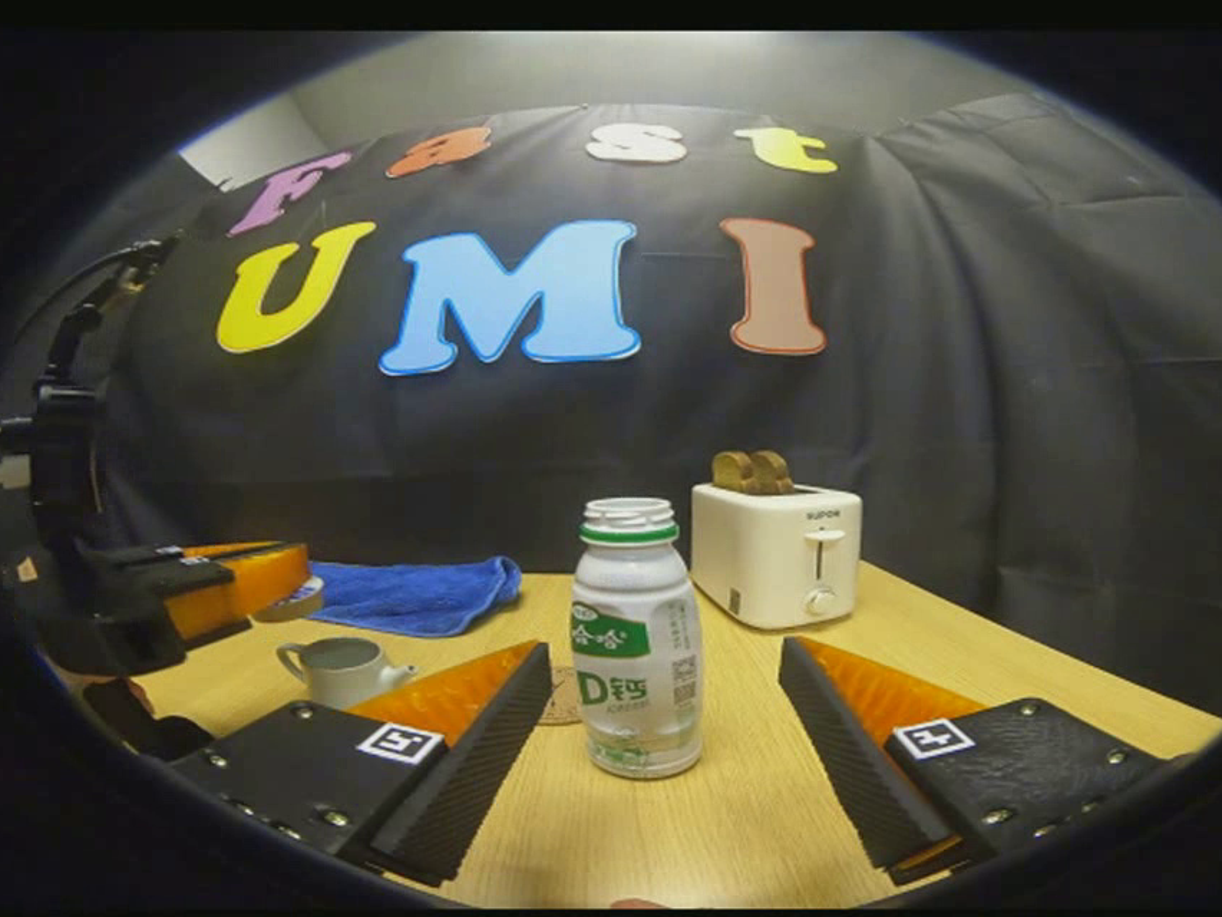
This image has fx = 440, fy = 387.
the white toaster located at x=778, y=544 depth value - 14.9 inches
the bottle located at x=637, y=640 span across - 2.3 inches
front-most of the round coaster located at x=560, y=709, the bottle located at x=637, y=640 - The bottle
